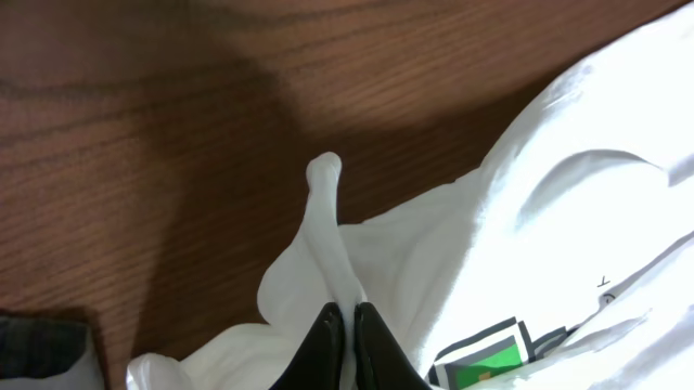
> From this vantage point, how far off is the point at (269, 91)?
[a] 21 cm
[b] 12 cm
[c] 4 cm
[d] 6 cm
[a] 21 cm
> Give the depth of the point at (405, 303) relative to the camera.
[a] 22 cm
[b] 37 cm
[a] 22 cm
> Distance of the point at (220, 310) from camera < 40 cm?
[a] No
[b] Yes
[b] Yes
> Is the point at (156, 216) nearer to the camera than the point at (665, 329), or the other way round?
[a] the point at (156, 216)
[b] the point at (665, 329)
[a] the point at (156, 216)
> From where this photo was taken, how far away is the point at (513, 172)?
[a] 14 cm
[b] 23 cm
[b] 23 cm
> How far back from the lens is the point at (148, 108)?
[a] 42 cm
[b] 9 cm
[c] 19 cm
[c] 19 cm
